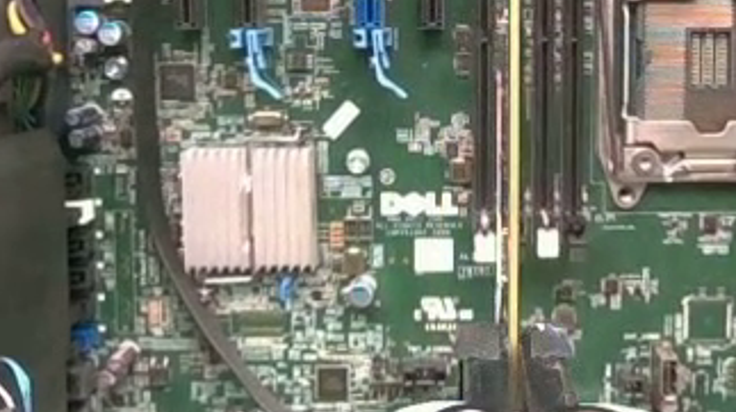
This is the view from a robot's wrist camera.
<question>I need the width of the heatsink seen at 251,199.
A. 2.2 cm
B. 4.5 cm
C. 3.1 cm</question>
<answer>B</answer>
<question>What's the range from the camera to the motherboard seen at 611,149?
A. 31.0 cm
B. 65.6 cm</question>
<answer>A</answer>
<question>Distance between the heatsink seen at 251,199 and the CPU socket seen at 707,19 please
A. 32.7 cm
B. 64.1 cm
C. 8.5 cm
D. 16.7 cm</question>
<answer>D</answer>
